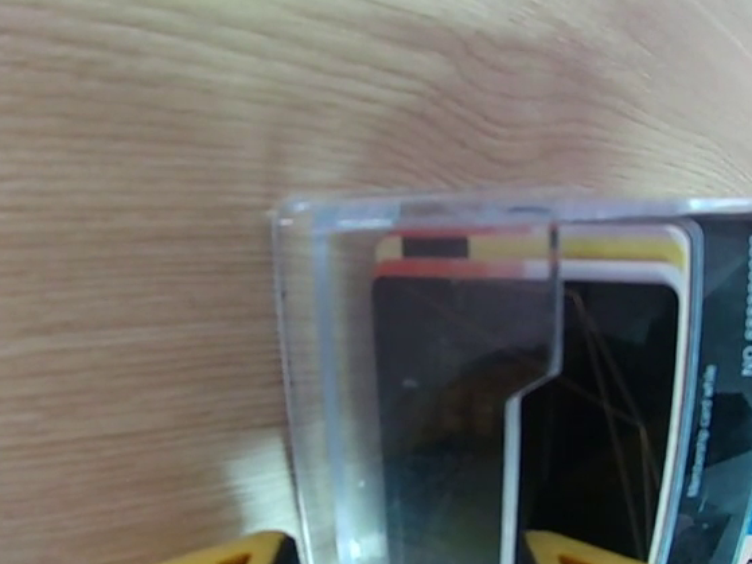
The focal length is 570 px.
- fingertips to the dark VIP credit card located at (743, 248) along approach axis: 24 millimetres.
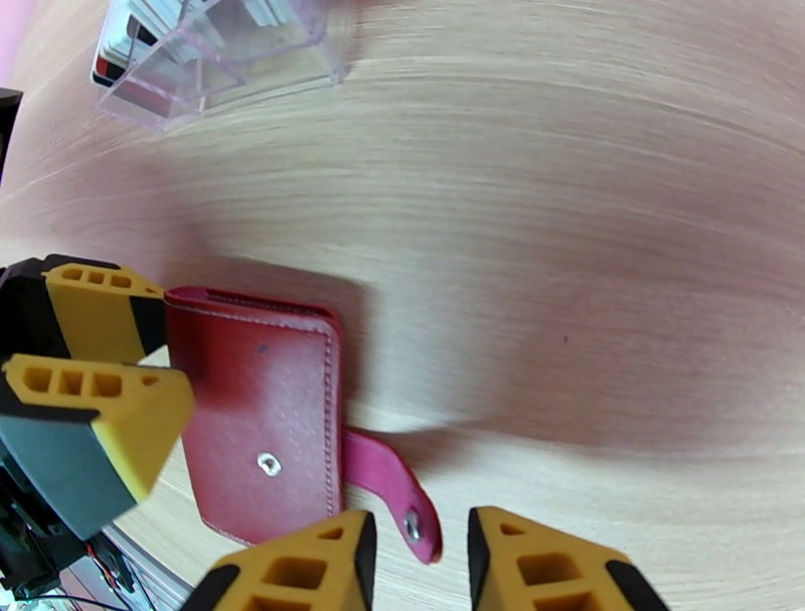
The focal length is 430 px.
- fingertips to the card holder located at (272, 452) along approach axis: 38 millimetres.
